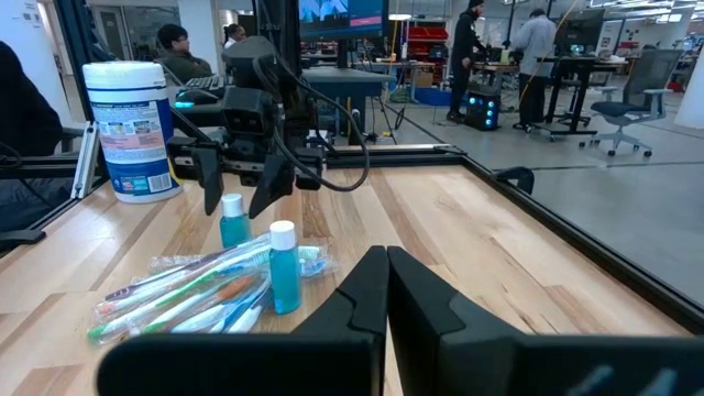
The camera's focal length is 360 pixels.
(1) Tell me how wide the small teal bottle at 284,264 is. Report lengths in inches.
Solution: About 1.1 inches
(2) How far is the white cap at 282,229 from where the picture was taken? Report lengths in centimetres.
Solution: About 32.6 centimetres
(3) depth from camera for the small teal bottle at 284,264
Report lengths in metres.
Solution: About 0.335 metres
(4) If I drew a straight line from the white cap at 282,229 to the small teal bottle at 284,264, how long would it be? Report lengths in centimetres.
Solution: About 3.5 centimetres
